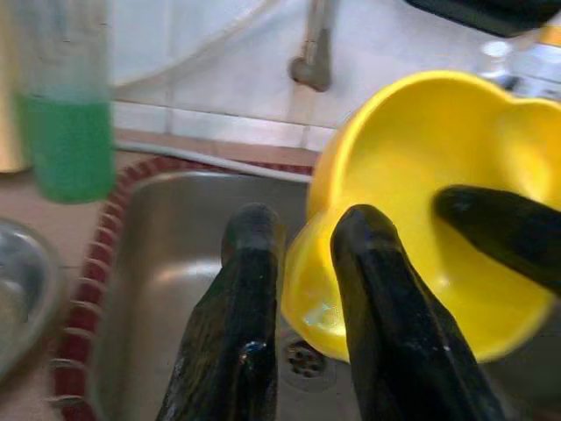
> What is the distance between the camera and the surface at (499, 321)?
About 145 mm.
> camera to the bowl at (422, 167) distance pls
About 171 mm.
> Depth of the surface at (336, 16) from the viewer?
About 441 mm.
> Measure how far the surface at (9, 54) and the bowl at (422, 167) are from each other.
About 269 mm.
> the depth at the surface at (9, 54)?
About 232 mm.
